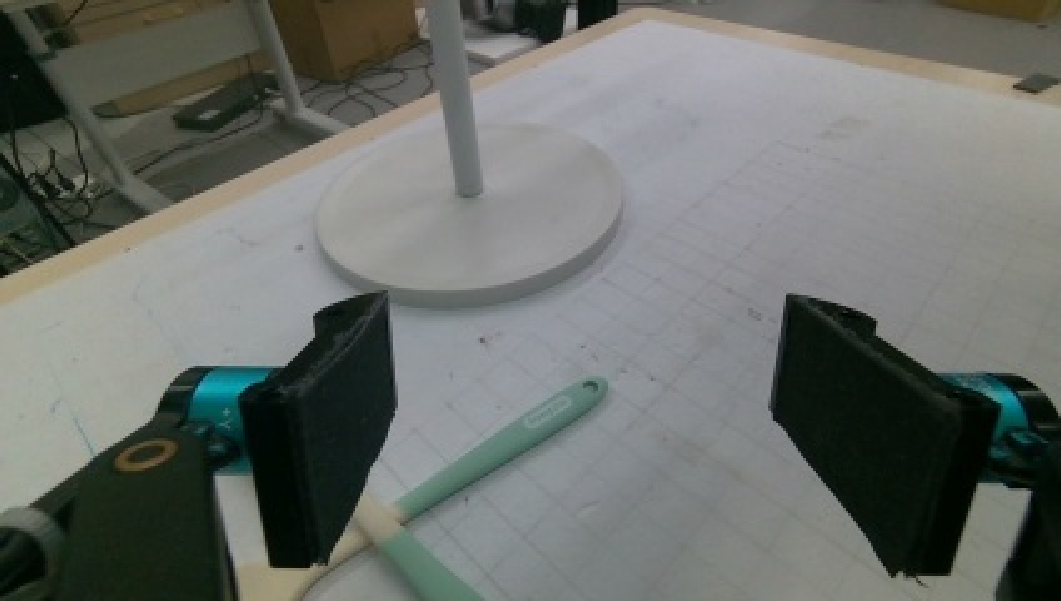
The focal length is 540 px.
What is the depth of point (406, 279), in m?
0.309
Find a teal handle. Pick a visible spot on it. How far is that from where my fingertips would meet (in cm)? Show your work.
Where the fingertips would meet: at (580, 329), depth ≈ 11.2 cm
Teal handle: at (576, 399), depth ≈ 24.7 cm
Ahead = object depth − fingertip depth = 24.7 − 11.2 = 13.5 cm
Right of the fingertips ≈ 1.1 cm
Down from the fingertips ≈ 4.0 cm
Distance = √(ahead² + right² + down²) = √(13.5² + 1.1² + 4.0²) = 14.1 cm
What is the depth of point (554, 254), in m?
0.318
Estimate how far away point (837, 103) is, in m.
0.464
